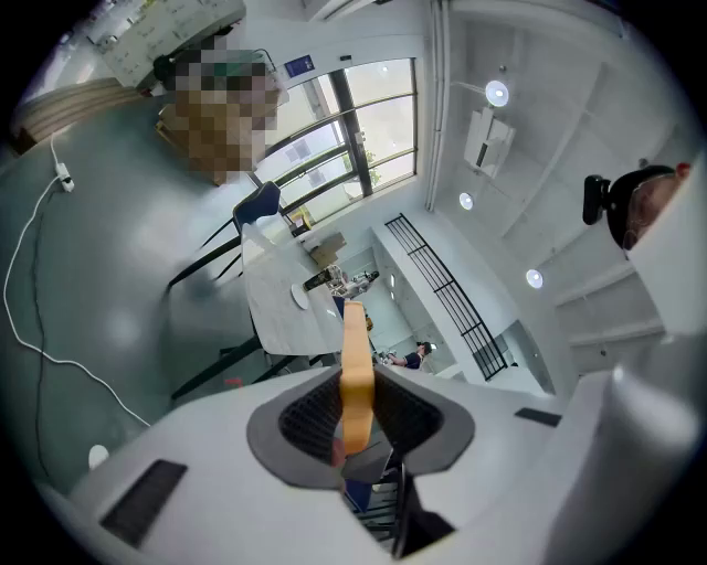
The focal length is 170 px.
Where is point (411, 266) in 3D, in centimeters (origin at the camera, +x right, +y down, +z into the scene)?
(175.2, -51.5, 492.9)

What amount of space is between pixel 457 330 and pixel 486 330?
0.913 m

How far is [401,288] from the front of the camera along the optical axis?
19.248ft

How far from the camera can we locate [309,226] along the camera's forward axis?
14.429 feet

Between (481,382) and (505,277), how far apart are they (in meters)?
3.149

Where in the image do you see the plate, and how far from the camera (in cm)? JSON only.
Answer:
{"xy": [299, 296], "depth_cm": 88.3}

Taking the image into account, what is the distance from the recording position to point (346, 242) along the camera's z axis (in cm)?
566.2

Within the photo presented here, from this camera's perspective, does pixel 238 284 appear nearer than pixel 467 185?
Yes

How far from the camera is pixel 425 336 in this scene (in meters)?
5.490

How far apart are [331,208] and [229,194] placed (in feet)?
10.344

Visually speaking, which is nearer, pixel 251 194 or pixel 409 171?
pixel 251 194

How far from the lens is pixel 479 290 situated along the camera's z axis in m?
4.289

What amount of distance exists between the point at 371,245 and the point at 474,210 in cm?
384.4

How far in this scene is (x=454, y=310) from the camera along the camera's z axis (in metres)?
4.325

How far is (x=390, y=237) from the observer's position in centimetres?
539.6

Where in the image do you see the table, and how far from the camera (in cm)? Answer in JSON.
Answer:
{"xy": [278, 323], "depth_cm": 57.8}

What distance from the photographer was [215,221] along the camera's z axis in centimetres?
149.3

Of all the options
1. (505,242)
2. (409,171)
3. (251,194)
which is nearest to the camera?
(251,194)

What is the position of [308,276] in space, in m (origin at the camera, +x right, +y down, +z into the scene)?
(-0.346, -0.052, 1.243)
